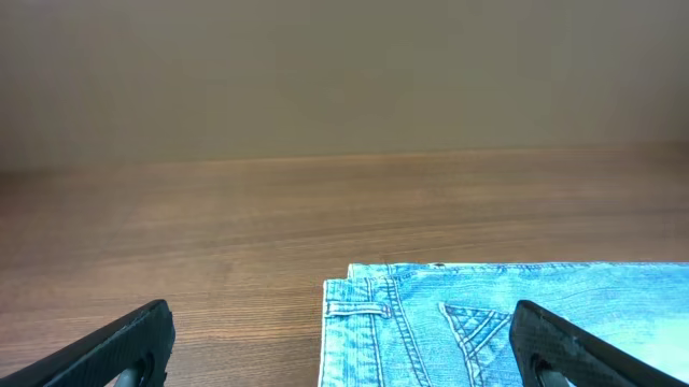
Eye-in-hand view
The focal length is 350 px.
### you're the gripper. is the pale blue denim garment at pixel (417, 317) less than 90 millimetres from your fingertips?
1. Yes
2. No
2

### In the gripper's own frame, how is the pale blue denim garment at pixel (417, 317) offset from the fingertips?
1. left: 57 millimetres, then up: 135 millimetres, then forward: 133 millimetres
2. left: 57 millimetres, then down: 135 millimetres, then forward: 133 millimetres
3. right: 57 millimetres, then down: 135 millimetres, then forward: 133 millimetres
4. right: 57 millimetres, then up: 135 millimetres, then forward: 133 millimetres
3

